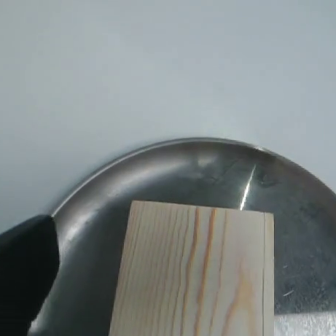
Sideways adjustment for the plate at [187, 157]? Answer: Left 1.1 cm
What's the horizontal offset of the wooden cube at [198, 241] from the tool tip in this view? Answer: Left 0.2 cm
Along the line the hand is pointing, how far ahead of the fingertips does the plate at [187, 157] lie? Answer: 17.2 cm
